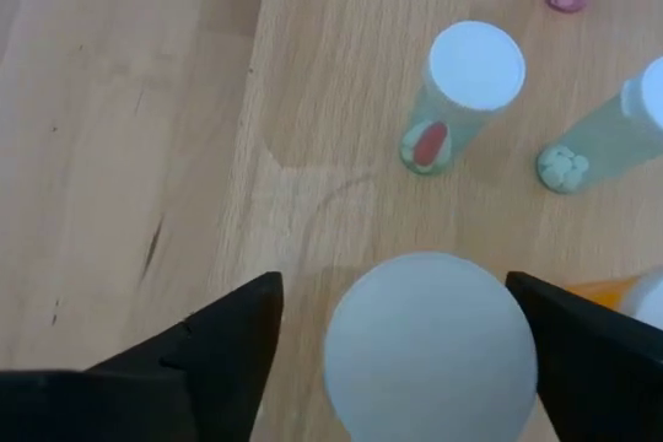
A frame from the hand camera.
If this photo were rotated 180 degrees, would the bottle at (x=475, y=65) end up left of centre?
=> yes
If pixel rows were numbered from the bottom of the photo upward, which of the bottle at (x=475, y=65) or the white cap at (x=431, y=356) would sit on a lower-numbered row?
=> the white cap
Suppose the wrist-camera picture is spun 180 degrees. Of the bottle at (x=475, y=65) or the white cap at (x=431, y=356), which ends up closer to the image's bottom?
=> the bottle
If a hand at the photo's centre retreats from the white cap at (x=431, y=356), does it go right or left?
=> left
